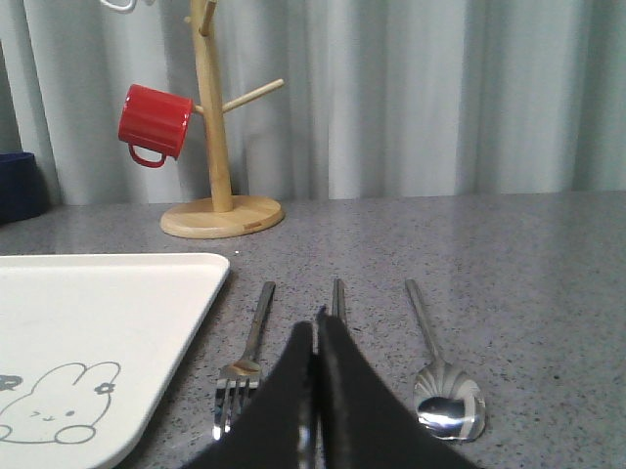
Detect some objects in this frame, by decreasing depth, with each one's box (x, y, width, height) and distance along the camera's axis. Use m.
1. wooden mug tree: [160, 0, 124, 238]; 0.581 m
2. red mug: [118, 84, 76, 84]; 0.514 m
3. white tray: [0, 253, 229, 216]; 0.334 m
4. silver fork: [213, 281, 63, 159]; 0.261 m
5. silver spoon: [405, 279, 80, 162]; 0.254 m

